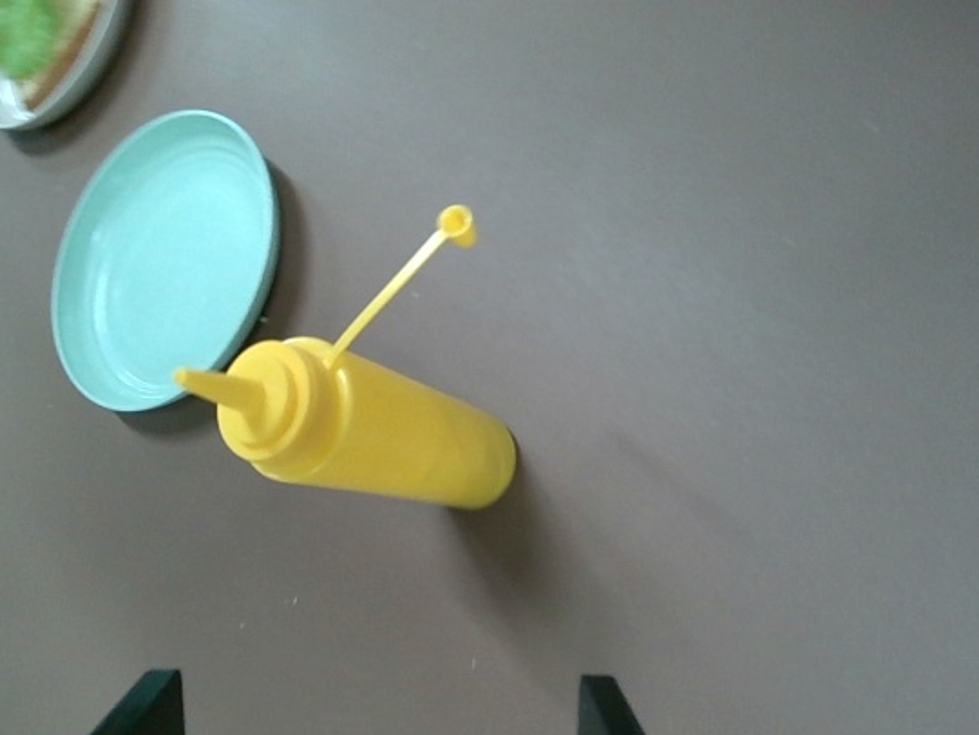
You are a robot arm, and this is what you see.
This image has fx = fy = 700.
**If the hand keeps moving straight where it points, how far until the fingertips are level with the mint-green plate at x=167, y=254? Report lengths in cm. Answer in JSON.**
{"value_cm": 32}

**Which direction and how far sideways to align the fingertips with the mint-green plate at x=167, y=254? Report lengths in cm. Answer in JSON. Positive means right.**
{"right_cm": -16}

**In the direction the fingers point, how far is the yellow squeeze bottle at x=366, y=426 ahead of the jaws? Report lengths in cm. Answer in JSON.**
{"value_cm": 7}

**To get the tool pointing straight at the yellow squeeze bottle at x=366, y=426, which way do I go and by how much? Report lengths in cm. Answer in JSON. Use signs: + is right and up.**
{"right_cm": -1, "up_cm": 6}

